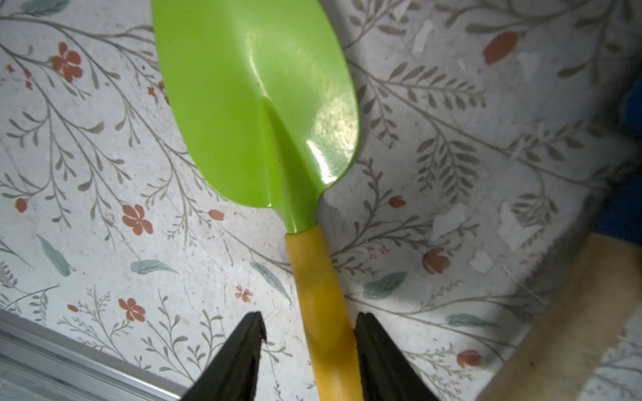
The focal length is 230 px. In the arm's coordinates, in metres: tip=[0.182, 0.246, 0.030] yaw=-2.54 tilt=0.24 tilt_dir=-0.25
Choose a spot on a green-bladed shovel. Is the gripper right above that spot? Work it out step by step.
Green-bladed shovel: at (257, 104)
Spot straight below the gripper: (312, 323)
Offset right in the picture ≈ -0.027 m
Offset up in the picture ≈ 0.083 m
Picture right, in the arm's axes = (cos(yaw), sin(yaw)) = (cos(-2.54), sin(-2.54)) = (-0.824, -0.566)
Picture up, in the arm's axes = (-sin(yaw), cos(yaw)) = (0.566, -0.824)
Move = offset right · picture right + offset up · picture up = -0.027 · (-0.824, -0.566) + 0.083 · (0.566, -0.824) = (0.069, -0.053) m
New position = tip + move = (0.182, 0.246) + (0.069, -0.053) = (0.251, 0.193) m
Distance to move = √(0.069² + (-0.053)²) = 0.087 m
Lined up (within 0.02 m)? 0.087 ≥ 0.02, so no
